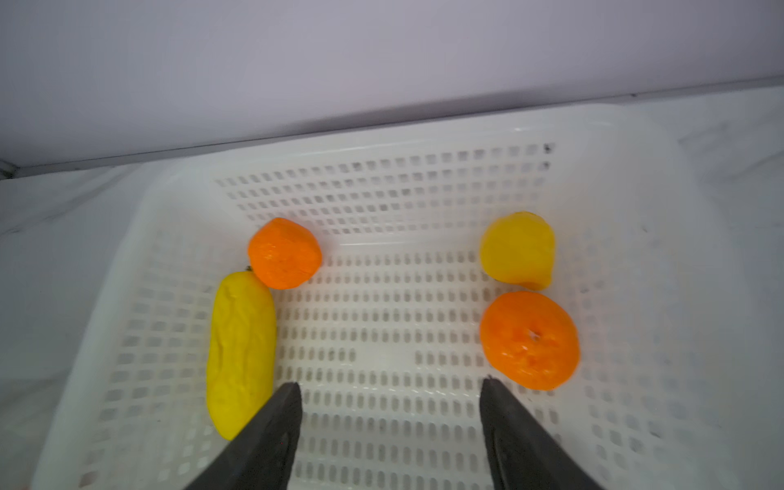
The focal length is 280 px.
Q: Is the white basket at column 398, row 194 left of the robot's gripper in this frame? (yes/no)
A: no
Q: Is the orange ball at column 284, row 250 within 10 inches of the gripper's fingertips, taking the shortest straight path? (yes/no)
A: yes
